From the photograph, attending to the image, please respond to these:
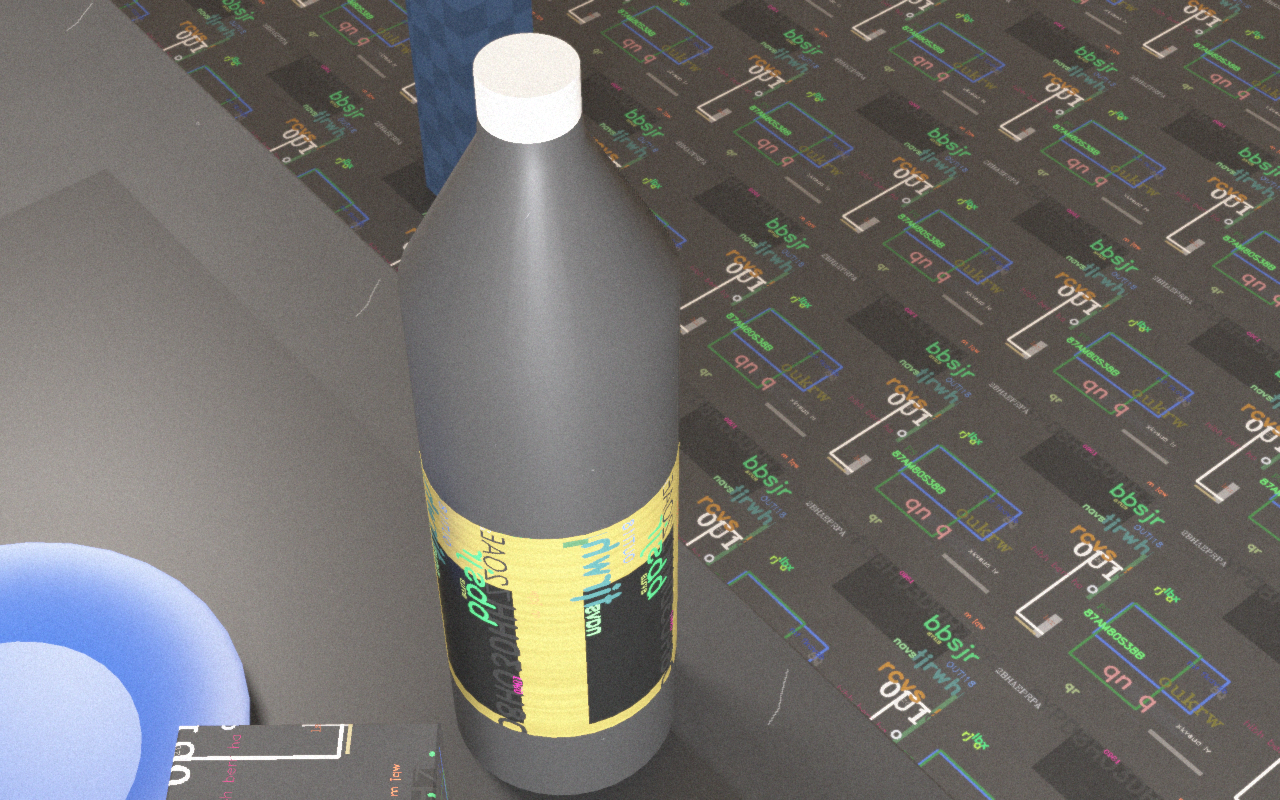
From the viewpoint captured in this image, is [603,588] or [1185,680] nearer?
[603,588]

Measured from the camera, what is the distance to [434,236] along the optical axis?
566 mm

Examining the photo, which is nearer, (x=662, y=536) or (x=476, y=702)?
(x=662, y=536)

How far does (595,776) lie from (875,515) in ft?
4.09

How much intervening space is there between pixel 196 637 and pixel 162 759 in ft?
0.18

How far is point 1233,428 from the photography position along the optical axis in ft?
6.63

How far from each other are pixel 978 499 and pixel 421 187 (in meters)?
0.79

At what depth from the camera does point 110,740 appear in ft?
2.44

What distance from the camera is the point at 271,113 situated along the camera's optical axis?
7.879ft

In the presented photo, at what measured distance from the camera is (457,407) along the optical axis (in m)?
0.58

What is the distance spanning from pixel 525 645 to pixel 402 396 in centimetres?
24.2

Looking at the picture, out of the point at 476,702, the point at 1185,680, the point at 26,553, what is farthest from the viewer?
the point at 1185,680

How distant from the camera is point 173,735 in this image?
0.74m

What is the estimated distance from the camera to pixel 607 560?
631 mm

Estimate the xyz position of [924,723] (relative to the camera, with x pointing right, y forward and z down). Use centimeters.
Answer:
(26.5, 177.0, 30.1)

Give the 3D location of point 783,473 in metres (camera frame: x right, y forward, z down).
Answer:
(0.150, 1.983, 0.077)

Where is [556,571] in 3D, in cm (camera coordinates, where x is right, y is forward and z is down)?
(-2.8, 62.8, 5.7)

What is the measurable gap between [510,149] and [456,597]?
0.628 feet

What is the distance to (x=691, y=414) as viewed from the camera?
204.1 cm

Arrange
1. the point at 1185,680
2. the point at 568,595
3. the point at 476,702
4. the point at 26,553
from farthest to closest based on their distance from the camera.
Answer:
the point at 1185,680, the point at 26,553, the point at 476,702, the point at 568,595

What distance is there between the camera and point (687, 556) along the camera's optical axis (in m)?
0.81

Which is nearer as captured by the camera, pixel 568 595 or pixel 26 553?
pixel 568 595

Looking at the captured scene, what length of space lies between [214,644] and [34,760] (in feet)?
0.26
